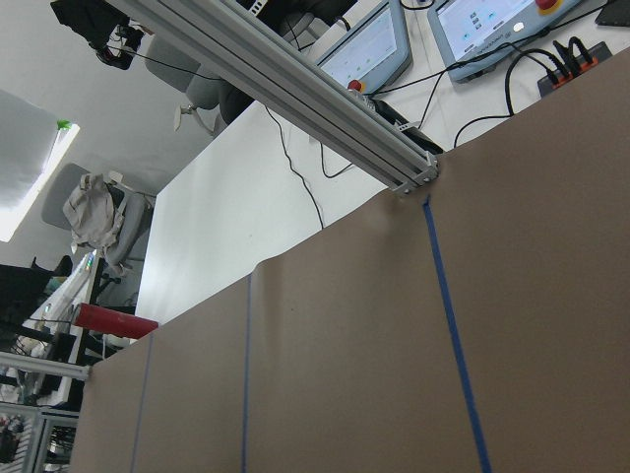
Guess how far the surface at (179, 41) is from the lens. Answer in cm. 42.0 cm.
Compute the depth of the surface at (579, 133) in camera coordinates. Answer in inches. 19.1 in.
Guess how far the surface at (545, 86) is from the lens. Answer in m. 0.622 m.
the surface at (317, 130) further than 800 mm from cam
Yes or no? No.
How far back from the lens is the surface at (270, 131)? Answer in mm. 1250 mm.
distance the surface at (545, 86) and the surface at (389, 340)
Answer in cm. 40.6 cm.
